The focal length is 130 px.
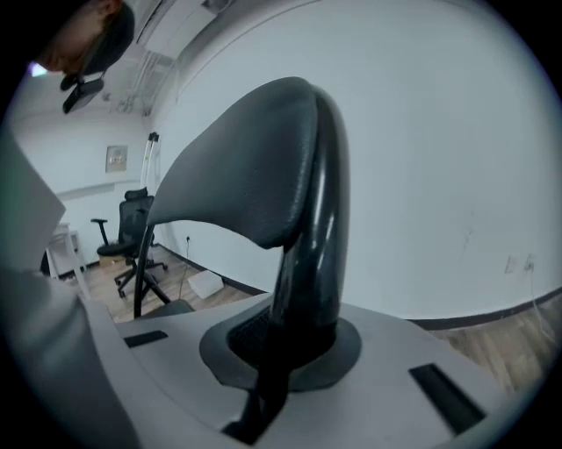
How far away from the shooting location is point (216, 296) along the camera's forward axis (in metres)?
0.844

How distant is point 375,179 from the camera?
1.290ft

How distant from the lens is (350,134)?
0.395 m

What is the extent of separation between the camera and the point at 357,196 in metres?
0.435

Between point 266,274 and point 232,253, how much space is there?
0.289 m

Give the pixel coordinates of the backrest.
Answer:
[236, 174]

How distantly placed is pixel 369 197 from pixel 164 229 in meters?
2.529

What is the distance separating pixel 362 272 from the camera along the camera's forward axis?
1.555 feet

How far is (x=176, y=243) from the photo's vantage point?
4.802ft

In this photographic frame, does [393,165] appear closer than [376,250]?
Yes

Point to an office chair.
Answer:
(128, 236)

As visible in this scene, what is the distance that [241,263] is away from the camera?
82.9 cm

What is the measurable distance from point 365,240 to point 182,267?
1.737 m

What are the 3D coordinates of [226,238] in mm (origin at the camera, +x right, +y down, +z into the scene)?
(-378, 95, 848)

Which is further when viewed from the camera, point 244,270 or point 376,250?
point 244,270

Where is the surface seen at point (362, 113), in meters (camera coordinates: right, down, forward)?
(0.286, -0.404, 0.353)

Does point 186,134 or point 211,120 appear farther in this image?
point 186,134

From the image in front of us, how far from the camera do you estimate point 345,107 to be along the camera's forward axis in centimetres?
37.3

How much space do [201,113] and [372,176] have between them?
4.100 ft
